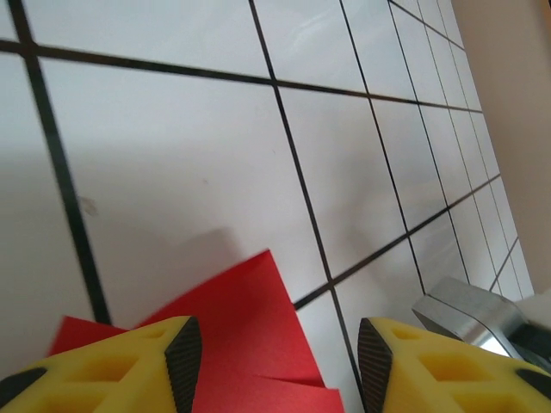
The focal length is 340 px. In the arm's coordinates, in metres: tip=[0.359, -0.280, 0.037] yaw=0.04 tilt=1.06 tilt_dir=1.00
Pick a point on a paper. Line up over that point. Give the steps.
Paper: at (245, 319)
Spot straight below the gripper: (216, 331)
Error right in the image: about 0.012 m
Error up in the image: about 0.005 m
Image right, in the arm's axes = (cos(yaw), sin(yaw)) = (cos(0.04), sin(0.04)) = (0.999, 0.040)
Image up, in the arm's axes = (-sin(yaw), cos(yaw)) = (-0.040, 0.999)
Move = error right * image right + error up * image up = 0.012 * (0.999, 0.040) + 0.005 * (-0.040, 0.999) = (0.012, 0.005) m
Goal = tip + move = (0.359, -0.280) + (0.012, 0.005) = (0.371, -0.275) m
Length of the move = sqrt(0.012^2 + 0.005^2) = 0.013 m
Lined up already (within 0.02 m)? 0.013 < 0.02, so yes
